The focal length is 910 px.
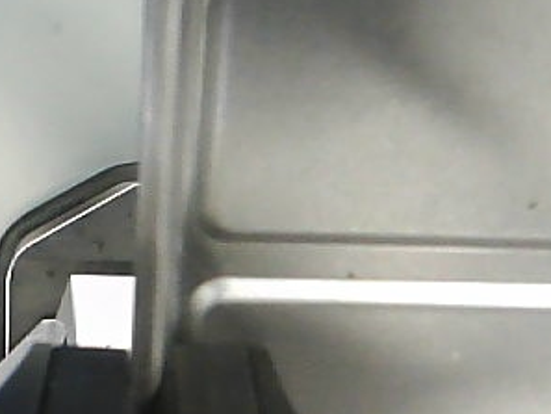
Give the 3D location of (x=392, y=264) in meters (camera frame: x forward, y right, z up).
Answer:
(0.150, 0.018, -0.009)

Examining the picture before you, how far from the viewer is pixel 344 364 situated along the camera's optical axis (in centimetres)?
15.2

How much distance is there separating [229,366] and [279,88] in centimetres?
4.2

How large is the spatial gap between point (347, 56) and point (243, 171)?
0.022 m

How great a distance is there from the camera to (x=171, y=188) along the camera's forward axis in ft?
0.419

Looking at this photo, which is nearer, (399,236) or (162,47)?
(162,47)

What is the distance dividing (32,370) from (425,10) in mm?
74

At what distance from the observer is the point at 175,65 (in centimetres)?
12.2

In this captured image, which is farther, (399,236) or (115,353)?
(399,236)

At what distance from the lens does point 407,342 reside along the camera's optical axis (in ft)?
0.505

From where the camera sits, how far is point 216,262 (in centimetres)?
14.1

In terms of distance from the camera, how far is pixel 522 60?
143 millimetres

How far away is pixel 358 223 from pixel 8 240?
846mm

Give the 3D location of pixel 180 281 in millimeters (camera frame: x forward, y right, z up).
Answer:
(134, -14, -11)

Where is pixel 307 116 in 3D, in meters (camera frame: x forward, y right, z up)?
(0.136, 0.004, 0.013)

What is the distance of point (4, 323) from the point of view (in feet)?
3.219

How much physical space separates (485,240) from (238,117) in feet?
0.148

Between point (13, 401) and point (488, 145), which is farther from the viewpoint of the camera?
point (488, 145)

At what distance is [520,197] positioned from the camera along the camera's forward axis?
0.151 metres

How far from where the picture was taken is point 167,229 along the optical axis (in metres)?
0.128
